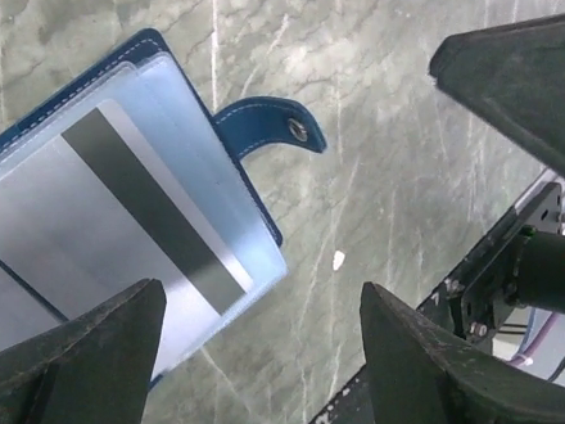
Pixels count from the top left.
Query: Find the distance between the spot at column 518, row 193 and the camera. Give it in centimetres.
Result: The camera is 42.2 cm from the spot at column 518, row 193.
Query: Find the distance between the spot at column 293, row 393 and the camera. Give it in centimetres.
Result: The camera is 25.1 cm from the spot at column 293, row 393.
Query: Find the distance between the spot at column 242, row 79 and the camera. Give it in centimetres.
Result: The camera is 20.7 cm from the spot at column 242, row 79.
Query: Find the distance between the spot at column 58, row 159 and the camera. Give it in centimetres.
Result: The camera is 14.5 cm from the spot at column 58, row 159.
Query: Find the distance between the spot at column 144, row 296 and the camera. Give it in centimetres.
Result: The camera is 13.5 cm from the spot at column 144, row 296.
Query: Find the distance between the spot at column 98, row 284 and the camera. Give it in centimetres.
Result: The camera is 15.9 cm from the spot at column 98, row 284.
